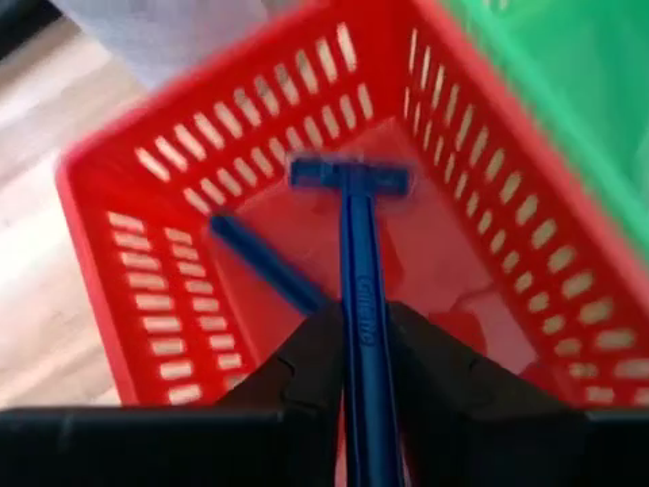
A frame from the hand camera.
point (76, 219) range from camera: 4.7 in
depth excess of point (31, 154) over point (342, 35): 2.9 in
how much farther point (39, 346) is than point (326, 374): 4.3 in
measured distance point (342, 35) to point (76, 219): 3.6 in
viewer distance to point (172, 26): 5.4 in
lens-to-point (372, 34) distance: 5.0 in
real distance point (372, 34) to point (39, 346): 6.9 in
